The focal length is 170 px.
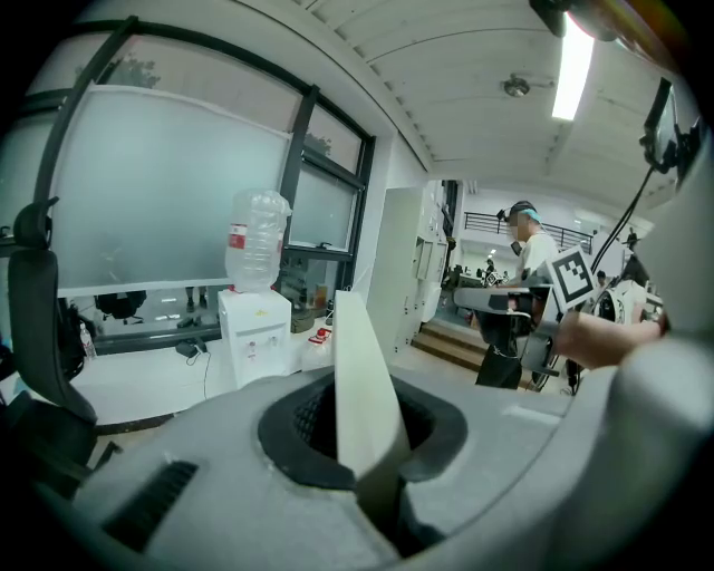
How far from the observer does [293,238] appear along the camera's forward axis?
138.9cm

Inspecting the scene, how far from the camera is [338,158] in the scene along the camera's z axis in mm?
1555

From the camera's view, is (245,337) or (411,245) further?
(411,245)

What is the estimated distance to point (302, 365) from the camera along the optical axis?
120.6 cm

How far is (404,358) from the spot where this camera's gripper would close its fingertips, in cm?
204.1

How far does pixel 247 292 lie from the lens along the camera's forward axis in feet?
2.26

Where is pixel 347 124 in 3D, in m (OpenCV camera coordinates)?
(-0.086, -1.703, 1.456)

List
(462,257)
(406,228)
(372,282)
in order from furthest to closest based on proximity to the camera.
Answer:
(462,257) → (372,282) → (406,228)

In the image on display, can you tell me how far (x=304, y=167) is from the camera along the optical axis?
4.176 feet

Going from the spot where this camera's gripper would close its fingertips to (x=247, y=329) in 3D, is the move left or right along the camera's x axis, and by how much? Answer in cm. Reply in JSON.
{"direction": "left", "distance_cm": 47.6}

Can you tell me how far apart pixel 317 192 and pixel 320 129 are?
648 millimetres

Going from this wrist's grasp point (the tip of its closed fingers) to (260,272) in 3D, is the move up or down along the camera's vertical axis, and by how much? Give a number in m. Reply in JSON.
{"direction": "up", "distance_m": 0.084}

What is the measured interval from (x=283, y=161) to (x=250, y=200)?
842 mm

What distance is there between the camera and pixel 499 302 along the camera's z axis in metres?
0.17

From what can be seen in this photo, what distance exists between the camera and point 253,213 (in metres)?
0.60

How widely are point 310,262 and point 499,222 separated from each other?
24.692 feet

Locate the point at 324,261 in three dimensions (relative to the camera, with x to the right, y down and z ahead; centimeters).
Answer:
(-34.0, -19.7, 180.4)

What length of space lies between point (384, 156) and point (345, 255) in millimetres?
1247

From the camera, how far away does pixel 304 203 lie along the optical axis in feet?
4.51

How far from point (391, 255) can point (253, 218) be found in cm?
131.3

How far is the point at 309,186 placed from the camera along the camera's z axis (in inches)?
54.00

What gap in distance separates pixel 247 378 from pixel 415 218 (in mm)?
1741

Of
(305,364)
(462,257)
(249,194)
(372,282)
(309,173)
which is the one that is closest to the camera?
(249,194)

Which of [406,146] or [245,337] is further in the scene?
[406,146]

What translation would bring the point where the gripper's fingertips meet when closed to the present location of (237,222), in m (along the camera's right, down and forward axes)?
(-0.505, -0.294, 0.495)

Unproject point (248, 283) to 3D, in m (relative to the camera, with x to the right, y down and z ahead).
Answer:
(-0.477, 0.019, 0.678)

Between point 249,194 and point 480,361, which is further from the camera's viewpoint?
point 480,361
